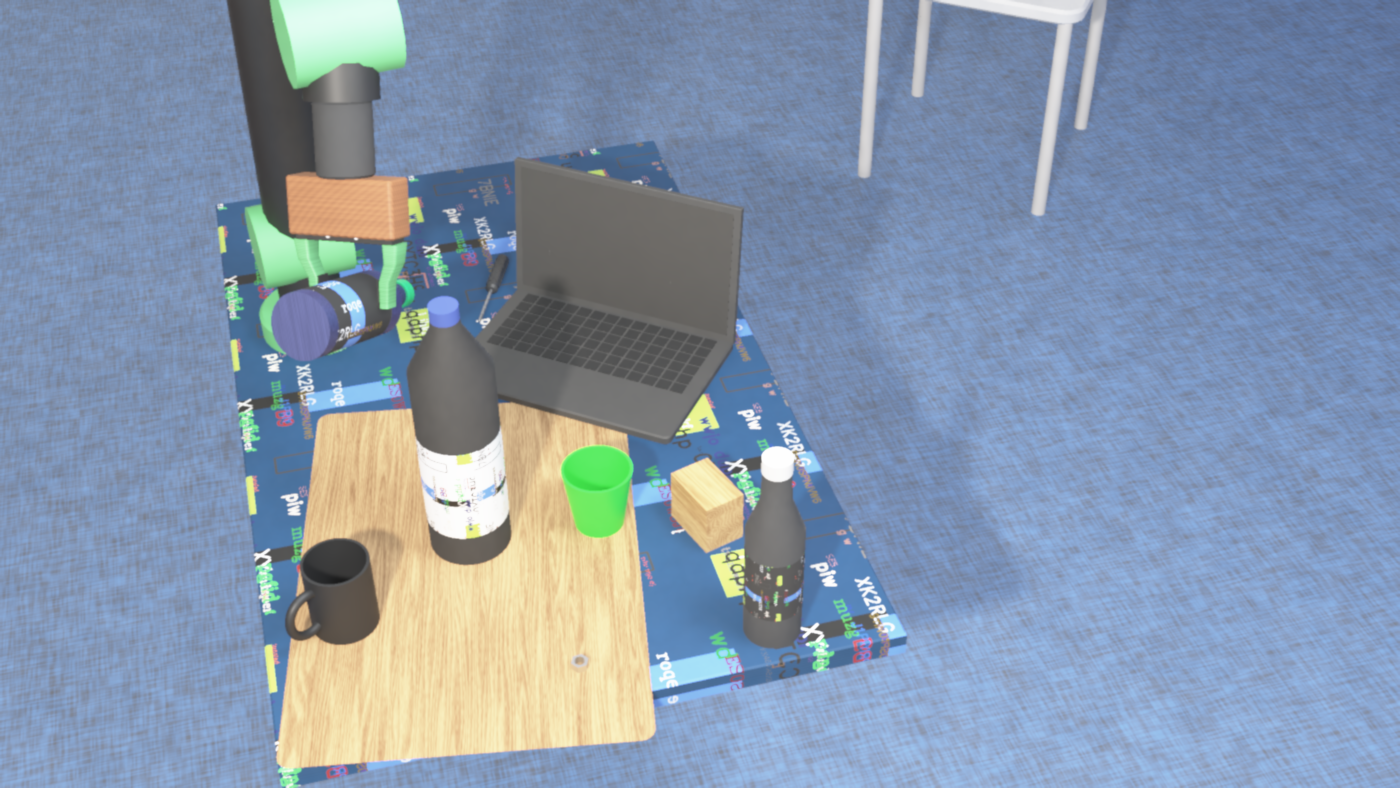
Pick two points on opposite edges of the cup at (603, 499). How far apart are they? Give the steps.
Real size ~ 9.8 cm
Endpoints: (591, 446), (612, 534)
Size in the image = sqrt((612 - 591)**2 + (534 - 446)**2) = 90 px
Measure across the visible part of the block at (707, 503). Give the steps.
Real size ~ 7.4 cm
Endpoints: (683, 526), (731, 482)
Size in the image = sqrt((731 - 683)**2 + (526 - 482)**2) = 65 px
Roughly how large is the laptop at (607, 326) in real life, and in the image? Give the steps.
Real size ~ 29.7 cm
Endpoints: (586, 422), (640, 184)
Size in the image = sqrt((640 - 586)**2 + (422 - 184)**2) = 244 px
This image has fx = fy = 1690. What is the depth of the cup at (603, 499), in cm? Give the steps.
Distance = focal length * real size / size in the image = 1690 * 9.8 / 90 = 184.0 cm
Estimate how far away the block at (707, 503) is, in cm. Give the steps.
Distance = focal length * real size / size in the image = 1690 * 7.4 / 65 = 192.4 cm
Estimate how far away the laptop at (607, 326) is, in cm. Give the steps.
Distance = focal length * real size / size in the image = 1690 * 29.7 / 244 = 205.7 cm
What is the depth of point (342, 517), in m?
1.861
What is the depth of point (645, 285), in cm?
209.5
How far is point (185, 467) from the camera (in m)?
2.887
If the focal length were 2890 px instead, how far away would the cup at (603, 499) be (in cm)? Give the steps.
Distance = focal length * real size / size in the image = 2890 * 9.8 / 90 = 314.7 cm
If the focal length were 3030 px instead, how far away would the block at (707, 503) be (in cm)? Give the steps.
Distance = focal length * real size / size in the image = 3030 * 7.4 / 65 = 345.0 cm
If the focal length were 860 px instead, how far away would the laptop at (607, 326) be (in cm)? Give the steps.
Distance = focal length * real size / size in the image = 860 * 29.7 / 244 = 104.7 cm
